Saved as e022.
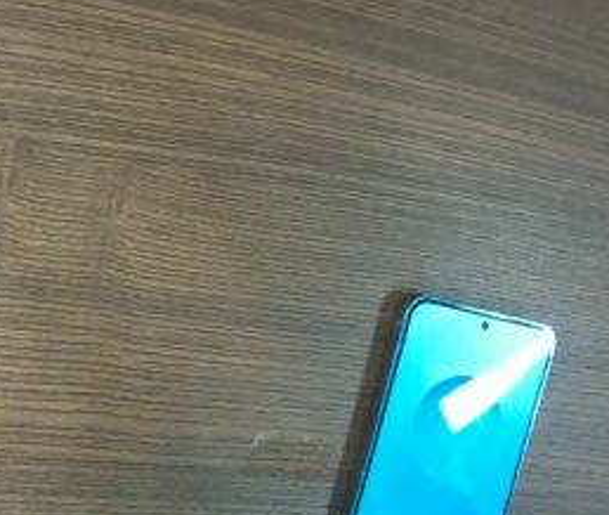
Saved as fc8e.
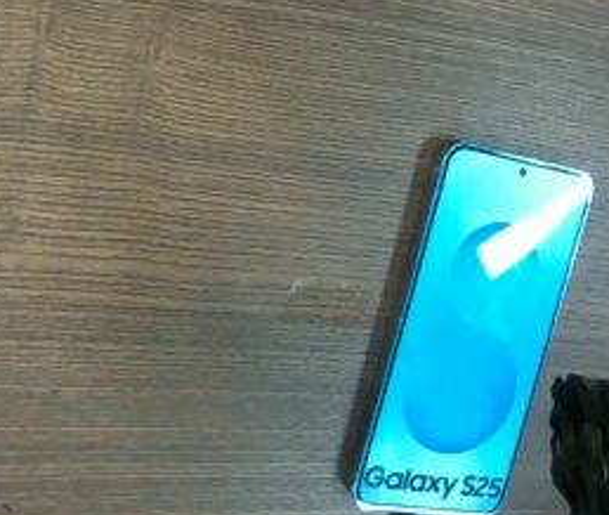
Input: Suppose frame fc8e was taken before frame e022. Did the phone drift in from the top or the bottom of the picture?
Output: The top.
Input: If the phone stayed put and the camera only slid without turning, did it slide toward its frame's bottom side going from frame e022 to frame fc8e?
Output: Yes.
